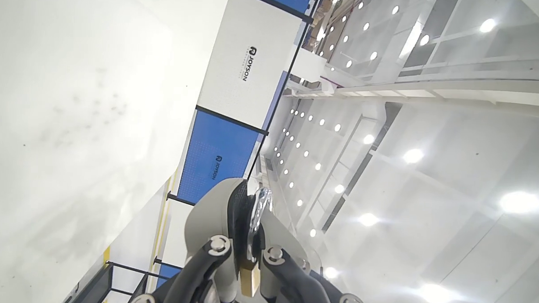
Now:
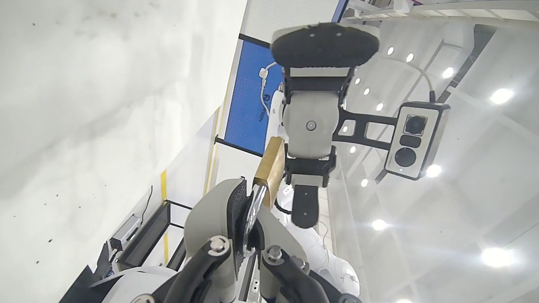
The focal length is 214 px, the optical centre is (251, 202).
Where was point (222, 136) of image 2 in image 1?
[174, 192]
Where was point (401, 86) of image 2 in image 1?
[333, 150]
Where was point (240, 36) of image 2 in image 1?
[197, 107]
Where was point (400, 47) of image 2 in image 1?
[329, 119]
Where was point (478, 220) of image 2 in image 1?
[413, 260]
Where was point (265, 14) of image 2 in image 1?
[217, 91]
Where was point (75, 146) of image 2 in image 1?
[38, 230]
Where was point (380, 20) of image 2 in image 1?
[312, 98]
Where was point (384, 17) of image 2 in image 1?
[315, 96]
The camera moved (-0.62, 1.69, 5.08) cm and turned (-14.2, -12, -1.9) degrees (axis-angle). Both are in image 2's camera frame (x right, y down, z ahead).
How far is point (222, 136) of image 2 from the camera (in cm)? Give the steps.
Same point in image 1: (174, 192)
Lens distortion: small
With the camera's turn undone = (174, 192) rotated by (14.2, 12, 1.9) degrees = (221, 137)
Shift in x = 221 - 222 = -1 px, too small to triangulate
Depth by eye ≈ 377.6 cm
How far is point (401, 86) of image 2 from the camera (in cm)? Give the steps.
Same point in image 1: (333, 150)
Lens distortion: too large to triangulate
Depth by eye ≈ 806.8 cm
